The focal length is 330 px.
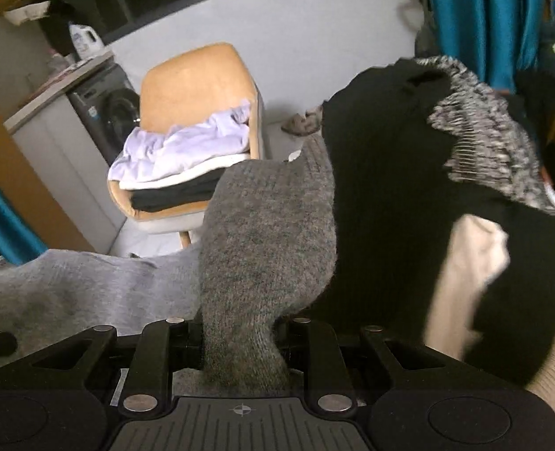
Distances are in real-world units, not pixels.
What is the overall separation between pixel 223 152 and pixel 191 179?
122 millimetres

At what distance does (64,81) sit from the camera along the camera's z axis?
4.987ft

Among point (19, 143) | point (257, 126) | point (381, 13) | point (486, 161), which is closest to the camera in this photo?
point (486, 161)

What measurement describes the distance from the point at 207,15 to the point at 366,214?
202.8 cm

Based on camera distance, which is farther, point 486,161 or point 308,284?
point 486,161

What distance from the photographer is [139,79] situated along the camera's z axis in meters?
2.107

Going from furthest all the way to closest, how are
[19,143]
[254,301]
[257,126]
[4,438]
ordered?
[19,143]
[257,126]
[254,301]
[4,438]

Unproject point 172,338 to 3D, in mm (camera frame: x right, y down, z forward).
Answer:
(-30, 33, 88)

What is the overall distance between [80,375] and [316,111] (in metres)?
2.208

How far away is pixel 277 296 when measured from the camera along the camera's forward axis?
0.098 meters

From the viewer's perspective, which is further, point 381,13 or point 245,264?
point 381,13

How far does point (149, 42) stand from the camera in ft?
6.328

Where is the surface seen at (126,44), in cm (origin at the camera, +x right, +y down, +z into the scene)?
(-105.4, -131.5, 194.0)

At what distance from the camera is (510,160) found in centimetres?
31.2

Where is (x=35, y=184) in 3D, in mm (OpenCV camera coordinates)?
(-1078, -191, 1187)

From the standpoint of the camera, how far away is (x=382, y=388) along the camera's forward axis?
0.219ft

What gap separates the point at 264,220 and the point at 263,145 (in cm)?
80.8

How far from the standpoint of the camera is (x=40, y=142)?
1.306 meters

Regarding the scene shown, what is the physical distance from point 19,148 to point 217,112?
3.151 ft

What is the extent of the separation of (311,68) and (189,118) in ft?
4.211

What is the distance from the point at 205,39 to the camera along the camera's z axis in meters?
1.913

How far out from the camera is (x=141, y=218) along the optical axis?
980 millimetres

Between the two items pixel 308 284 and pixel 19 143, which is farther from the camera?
pixel 19 143
